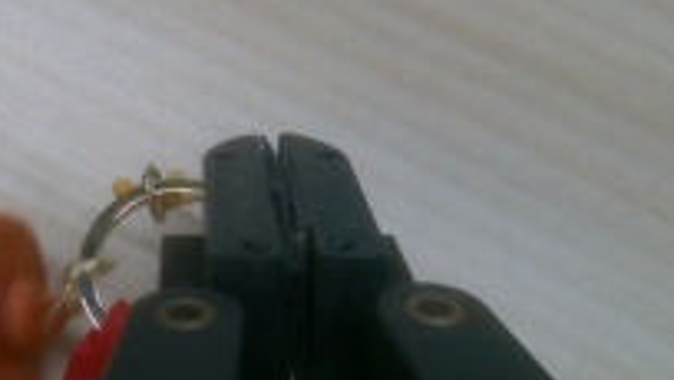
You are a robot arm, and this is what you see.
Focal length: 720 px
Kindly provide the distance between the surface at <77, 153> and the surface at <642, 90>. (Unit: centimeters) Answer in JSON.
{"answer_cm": 12.4}
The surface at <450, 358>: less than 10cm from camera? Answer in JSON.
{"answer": true}
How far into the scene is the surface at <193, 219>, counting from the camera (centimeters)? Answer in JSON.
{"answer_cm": 14.9}
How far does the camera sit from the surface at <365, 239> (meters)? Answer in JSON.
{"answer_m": 0.083}
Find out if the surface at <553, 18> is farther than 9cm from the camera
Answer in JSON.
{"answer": true}
